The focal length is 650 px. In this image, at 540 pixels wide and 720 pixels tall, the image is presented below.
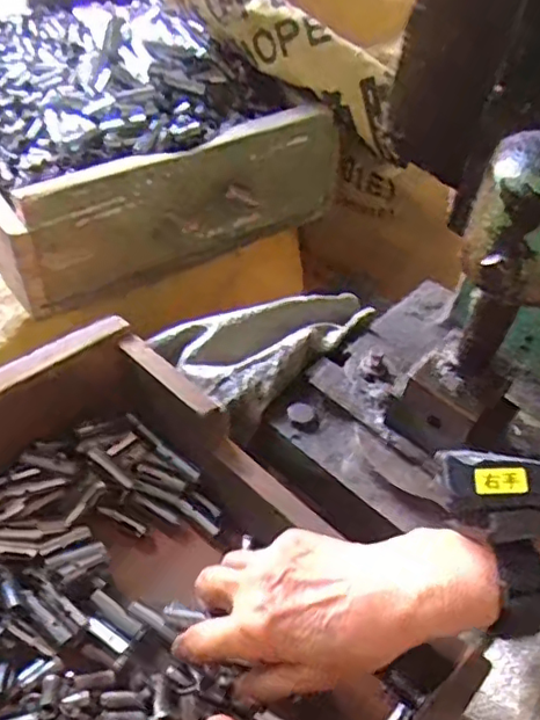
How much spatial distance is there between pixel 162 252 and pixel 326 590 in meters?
0.402

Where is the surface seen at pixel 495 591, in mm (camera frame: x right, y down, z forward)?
(111, 114, 306)

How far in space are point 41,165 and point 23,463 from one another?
30.5 centimetres

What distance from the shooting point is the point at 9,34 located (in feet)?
2.739

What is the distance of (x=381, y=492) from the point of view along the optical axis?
17.63 inches

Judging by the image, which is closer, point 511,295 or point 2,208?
point 511,295

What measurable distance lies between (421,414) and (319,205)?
0.344 meters

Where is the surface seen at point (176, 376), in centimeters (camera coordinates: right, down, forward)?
(-6.3, 1.2, 44.7)

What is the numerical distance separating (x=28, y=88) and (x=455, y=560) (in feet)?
2.154

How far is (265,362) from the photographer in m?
0.500

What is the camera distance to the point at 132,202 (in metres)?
0.585

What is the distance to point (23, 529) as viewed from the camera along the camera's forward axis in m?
0.412

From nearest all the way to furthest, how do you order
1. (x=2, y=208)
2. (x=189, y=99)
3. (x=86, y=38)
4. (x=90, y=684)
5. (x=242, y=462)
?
(x=90, y=684) < (x=242, y=462) < (x=2, y=208) < (x=189, y=99) < (x=86, y=38)

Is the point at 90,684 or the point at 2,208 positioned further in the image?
the point at 2,208

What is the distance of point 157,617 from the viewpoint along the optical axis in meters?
0.390

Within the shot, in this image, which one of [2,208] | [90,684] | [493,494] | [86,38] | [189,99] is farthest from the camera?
[86,38]

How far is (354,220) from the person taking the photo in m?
0.766

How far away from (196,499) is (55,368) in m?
0.131

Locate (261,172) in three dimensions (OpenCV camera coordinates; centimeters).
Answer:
(-0.8, -17.4, 64.8)

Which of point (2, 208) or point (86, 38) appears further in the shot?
point (86, 38)

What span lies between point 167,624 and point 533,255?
0.962 feet

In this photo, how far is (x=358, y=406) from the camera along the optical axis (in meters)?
0.481

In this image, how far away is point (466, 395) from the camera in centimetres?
41.2
